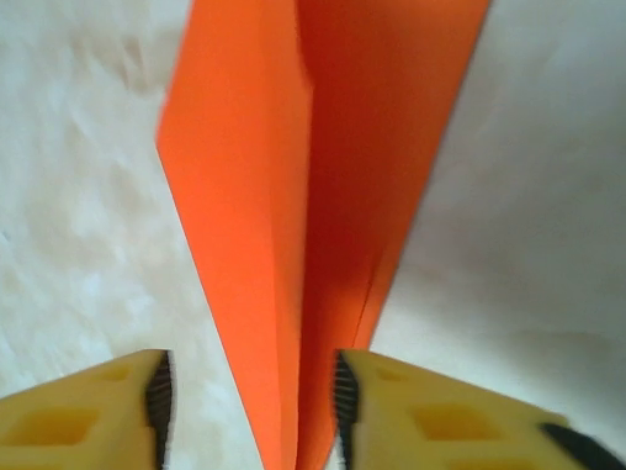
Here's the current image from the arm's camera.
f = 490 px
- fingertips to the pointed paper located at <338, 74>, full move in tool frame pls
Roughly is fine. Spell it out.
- two centimetres right, then four centimetres up, then seven centimetres forward
